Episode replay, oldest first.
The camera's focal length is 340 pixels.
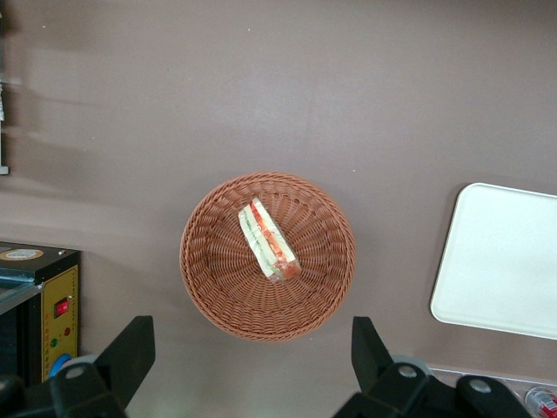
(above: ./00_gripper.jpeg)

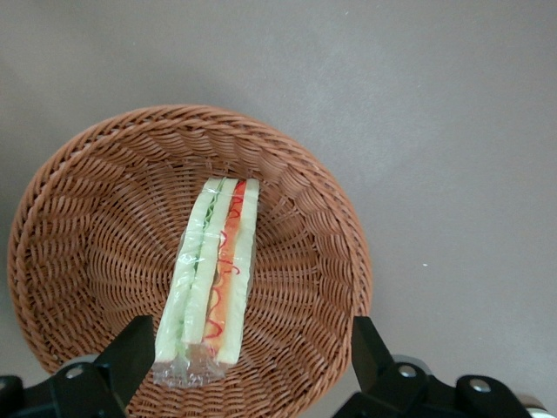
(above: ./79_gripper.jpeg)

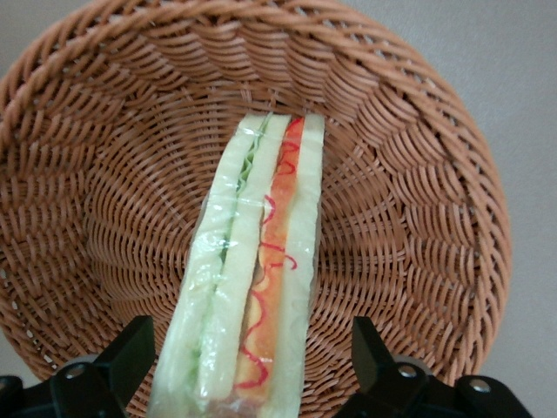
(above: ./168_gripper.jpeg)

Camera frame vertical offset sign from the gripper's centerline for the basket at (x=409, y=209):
Up
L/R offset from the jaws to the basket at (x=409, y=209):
87 mm to the right
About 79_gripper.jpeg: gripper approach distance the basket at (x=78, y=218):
136 mm
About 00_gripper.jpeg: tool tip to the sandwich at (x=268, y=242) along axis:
345 mm
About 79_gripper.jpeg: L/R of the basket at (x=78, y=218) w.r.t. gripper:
Left
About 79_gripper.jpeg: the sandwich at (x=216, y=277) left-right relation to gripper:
Left
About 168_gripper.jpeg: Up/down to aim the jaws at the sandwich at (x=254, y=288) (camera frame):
Up
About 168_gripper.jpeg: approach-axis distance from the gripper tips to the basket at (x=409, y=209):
39 mm
